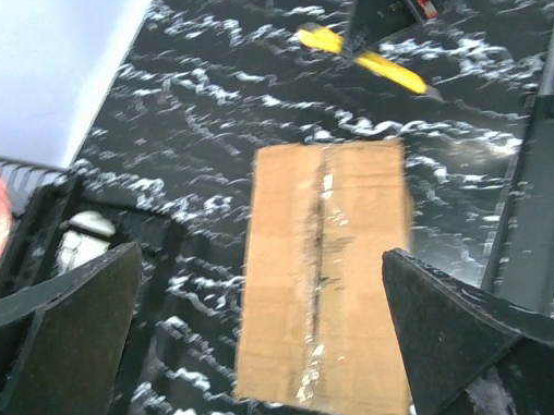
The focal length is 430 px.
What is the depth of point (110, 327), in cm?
12.4
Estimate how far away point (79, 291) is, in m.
0.10
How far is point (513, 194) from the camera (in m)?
0.52
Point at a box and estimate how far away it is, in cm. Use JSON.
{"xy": [318, 350], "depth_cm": 36.6}
